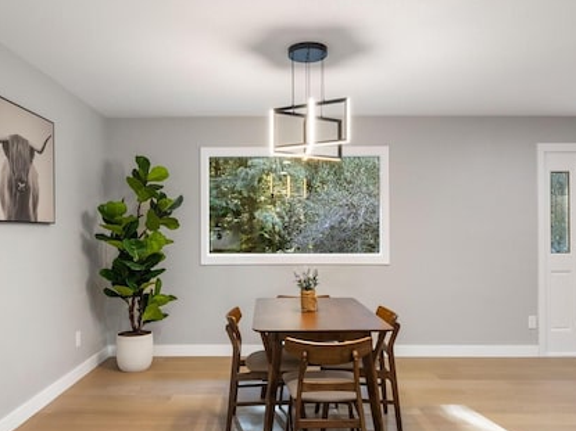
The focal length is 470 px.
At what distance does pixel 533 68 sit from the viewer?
3.55 metres

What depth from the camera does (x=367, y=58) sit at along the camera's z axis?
3288 millimetres

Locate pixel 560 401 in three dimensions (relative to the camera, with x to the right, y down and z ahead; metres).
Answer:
(2.03, 1.40, 3.57)

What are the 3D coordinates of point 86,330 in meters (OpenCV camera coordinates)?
(-1.84, 1.05, 4.14)

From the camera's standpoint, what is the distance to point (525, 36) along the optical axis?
2.98 m

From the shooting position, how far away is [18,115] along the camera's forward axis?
2988mm

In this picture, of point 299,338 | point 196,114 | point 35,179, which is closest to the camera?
point 299,338

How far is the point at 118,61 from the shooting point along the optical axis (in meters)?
3.24

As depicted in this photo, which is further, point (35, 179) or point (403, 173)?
point (403, 173)

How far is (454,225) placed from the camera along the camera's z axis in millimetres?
4932

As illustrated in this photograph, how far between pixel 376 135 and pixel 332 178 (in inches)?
24.7

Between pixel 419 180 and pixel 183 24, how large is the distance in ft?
10.1

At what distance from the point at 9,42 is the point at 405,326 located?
4175 millimetres

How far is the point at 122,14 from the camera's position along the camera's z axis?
2553 mm

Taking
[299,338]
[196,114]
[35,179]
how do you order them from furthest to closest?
[196,114] > [35,179] > [299,338]

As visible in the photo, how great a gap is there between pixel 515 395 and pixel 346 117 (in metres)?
2.57

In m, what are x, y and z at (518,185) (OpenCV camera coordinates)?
(2.36, -0.31, 4.98)

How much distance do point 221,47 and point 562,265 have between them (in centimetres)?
412

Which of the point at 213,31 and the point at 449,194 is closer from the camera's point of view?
the point at 213,31

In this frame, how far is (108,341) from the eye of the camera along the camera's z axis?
15.3 ft

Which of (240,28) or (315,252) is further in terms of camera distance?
(315,252)

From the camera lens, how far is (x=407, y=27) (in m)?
2.81

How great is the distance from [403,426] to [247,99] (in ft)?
9.53
